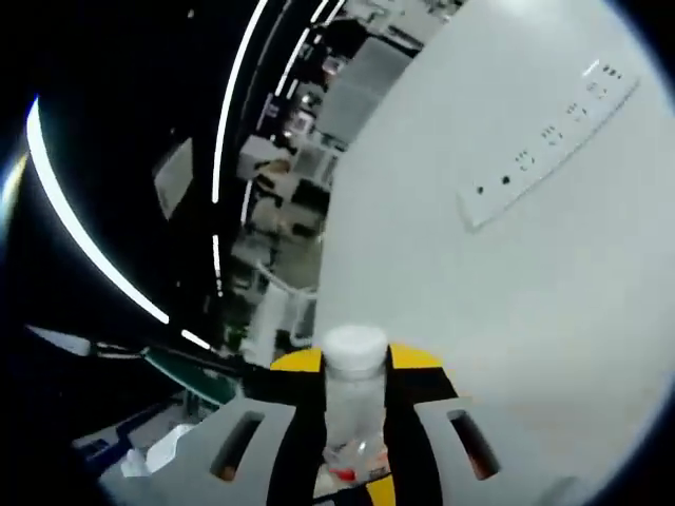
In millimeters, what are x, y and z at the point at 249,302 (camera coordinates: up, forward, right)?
(-1042, 3780, -1861)

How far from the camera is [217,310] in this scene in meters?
3.533

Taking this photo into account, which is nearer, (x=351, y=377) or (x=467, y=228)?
(x=351, y=377)

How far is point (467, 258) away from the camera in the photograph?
0.202 m

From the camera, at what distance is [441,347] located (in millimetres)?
195

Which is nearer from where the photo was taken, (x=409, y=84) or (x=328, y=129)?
(x=409, y=84)

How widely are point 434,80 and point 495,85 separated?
0.199 m

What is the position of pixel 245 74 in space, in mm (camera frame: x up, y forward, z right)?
(3142, 2833, -1900)

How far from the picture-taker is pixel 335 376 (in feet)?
0.312

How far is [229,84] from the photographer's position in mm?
2778

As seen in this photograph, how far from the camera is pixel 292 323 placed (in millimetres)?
1667

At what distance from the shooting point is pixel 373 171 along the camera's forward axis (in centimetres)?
49.2

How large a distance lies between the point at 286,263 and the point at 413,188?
147.02 inches

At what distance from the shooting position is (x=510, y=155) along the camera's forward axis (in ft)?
0.561

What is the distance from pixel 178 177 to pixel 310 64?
2.359 meters

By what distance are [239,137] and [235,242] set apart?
1.938 metres

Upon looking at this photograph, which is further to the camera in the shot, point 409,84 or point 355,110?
point 355,110

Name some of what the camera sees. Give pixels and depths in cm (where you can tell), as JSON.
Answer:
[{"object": "table", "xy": [506, 337], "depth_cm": 13.6}, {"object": "white cap", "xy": [353, 347], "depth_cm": 9.7}, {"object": "white power strip", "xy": [548, 138]}]
